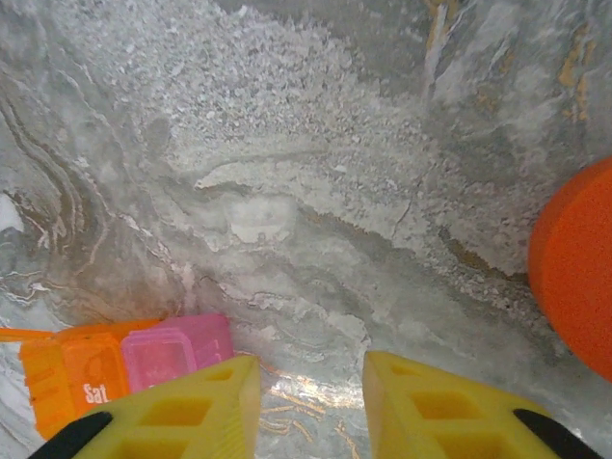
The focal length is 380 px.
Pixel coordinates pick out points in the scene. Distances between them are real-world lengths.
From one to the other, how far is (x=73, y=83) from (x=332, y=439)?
162 mm

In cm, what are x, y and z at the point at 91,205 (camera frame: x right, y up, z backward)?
(-8.6, 0.9, -15.0)

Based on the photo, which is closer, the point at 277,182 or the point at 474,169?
the point at 474,169

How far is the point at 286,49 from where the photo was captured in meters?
0.111

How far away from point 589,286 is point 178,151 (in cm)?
12.2

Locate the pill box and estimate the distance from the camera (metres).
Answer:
[119, 367], 0.121 metres

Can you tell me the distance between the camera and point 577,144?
0.285 ft

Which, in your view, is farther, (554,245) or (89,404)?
(89,404)

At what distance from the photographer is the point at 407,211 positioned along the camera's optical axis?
0.340 ft

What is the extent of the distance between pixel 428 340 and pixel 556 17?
0.281 ft

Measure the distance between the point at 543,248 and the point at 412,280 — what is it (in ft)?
0.115

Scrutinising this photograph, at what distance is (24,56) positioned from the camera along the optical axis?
15.5cm

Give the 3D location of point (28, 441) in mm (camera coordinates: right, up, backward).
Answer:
(-137, -105, -185)

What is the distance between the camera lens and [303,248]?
0.383 feet

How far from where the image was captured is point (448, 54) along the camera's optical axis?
0.095m

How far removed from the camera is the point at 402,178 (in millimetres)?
103

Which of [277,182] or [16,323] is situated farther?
[16,323]

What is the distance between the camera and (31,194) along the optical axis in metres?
0.164
